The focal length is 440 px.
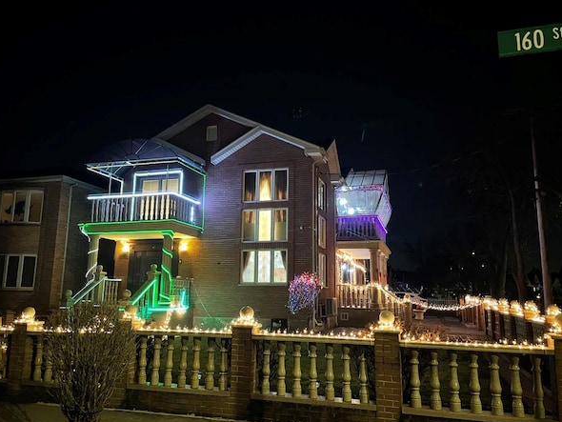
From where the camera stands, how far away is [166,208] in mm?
16775

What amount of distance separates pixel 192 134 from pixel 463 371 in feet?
47.9

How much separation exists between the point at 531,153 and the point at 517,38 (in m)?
15.6

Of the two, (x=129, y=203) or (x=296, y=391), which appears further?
(x=129, y=203)

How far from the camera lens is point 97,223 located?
1726 cm

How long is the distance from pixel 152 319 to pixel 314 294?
236 inches

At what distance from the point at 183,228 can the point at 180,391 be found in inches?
435

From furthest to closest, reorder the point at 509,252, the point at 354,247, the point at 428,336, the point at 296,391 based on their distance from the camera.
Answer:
the point at 509,252, the point at 354,247, the point at 428,336, the point at 296,391

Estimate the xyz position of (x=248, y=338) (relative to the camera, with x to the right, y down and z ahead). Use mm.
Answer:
(-478, 1852, 6349)

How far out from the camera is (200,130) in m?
19.9

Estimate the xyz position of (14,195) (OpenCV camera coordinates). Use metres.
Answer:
(-12.20, -0.70, 19.97)

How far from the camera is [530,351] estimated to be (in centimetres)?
533

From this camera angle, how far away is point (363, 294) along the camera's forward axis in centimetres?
2134

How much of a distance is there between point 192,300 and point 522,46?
14948 millimetres

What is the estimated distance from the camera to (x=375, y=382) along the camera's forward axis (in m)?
5.69

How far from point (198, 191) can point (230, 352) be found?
510 inches

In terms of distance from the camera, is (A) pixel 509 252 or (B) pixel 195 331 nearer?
(B) pixel 195 331

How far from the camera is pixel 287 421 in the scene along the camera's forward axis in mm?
5949

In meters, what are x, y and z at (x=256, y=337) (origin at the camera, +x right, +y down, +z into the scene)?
(-0.35, 1.85, 6.38)

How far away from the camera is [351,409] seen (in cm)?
570

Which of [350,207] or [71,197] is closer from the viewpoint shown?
[71,197]

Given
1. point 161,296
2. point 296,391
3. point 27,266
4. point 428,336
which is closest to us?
point 296,391

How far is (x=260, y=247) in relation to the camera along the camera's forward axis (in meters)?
17.8
